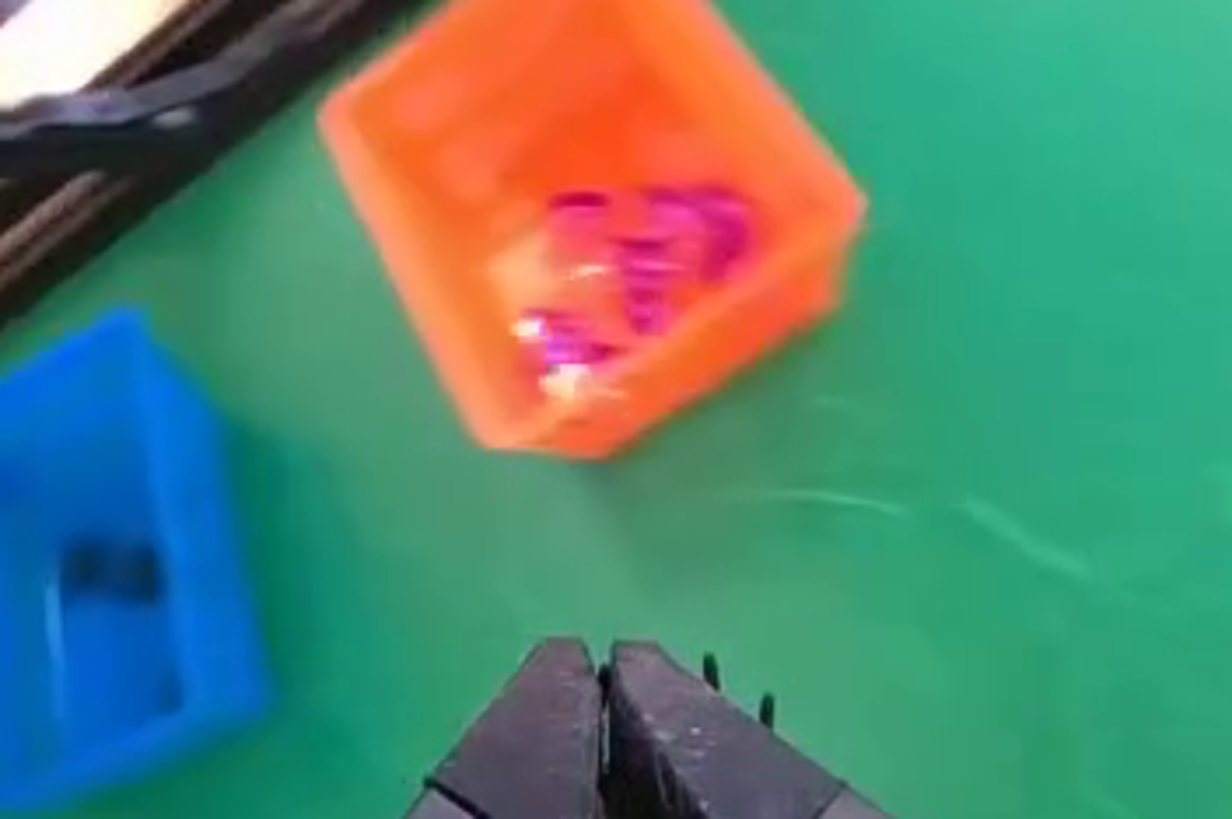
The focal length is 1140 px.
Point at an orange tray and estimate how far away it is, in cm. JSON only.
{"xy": [575, 82], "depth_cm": 39.5}
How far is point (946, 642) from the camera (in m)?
0.297
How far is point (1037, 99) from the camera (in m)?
0.333
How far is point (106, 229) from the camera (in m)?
0.486
